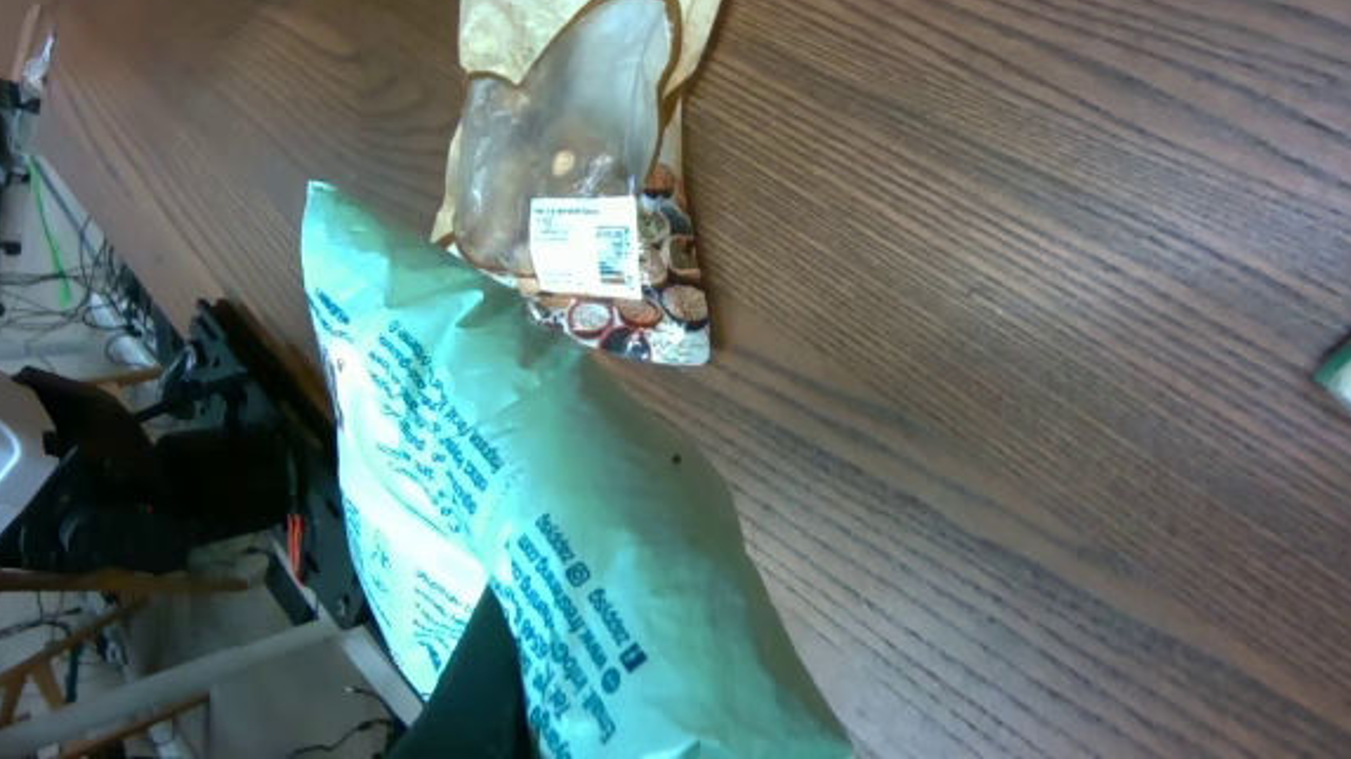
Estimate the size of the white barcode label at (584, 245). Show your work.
Physical size ≈ 3.7 cm
Edge pixels: (584, 200), (586, 294)
Size in pixels = √((586 − 584)² + (294 − 200)²) = 94 px
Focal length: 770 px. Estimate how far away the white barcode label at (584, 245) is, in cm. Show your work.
Depth = focal length × physical size ÷ size in pixels = 770 × 3.7 ÷ 94 = 30.3 cm
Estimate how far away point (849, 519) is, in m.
0.275
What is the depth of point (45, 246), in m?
3.430
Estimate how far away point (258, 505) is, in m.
0.421
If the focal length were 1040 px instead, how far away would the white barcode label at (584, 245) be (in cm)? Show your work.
Depth = focal length × physical size ÷ size in pixels = 1040 × 3.7 ÷ 94 = 40.9 cm
